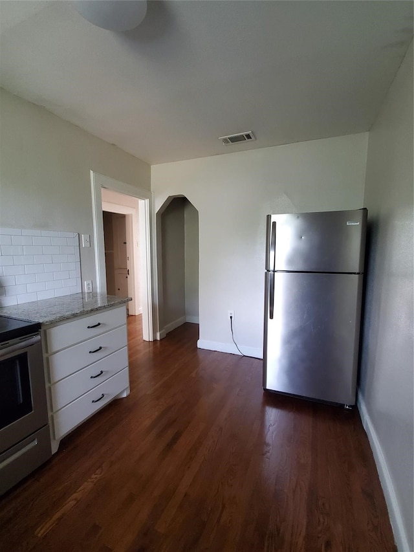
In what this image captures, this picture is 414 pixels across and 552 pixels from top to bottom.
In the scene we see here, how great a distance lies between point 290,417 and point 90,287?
2.15 m

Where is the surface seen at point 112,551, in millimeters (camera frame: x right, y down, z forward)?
(-412, 1207, 1047)

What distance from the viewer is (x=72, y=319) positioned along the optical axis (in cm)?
160

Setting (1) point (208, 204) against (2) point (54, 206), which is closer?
(2) point (54, 206)

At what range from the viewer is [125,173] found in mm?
2814

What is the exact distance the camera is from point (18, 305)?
1.79 metres

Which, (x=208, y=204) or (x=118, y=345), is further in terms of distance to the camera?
(x=208, y=204)

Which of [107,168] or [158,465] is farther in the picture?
[107,168]

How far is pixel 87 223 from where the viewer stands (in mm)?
2346

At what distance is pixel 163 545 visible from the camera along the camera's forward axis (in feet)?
3.53

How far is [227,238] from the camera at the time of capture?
9.73 feet

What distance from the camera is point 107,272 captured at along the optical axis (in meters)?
4.98

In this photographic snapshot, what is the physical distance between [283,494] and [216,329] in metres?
1.93

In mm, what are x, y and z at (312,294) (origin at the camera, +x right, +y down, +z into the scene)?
(855, 152, 1933)

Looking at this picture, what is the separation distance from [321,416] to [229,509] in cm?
106

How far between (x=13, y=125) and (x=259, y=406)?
291cm

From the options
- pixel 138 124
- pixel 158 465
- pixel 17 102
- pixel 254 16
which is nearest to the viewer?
pixel 254 16

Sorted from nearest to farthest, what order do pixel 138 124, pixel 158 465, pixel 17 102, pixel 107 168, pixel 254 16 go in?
pixel 254 16 < pixel 158 465 < pixel 17 102 < pixel 138 124 < pixel 107 168

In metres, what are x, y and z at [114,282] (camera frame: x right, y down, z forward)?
(-1.96, 0.14, 5.04)

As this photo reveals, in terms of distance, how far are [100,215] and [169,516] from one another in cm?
241

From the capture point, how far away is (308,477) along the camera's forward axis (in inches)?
54.8

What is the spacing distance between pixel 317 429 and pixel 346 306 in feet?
3.09

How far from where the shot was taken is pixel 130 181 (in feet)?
9.48
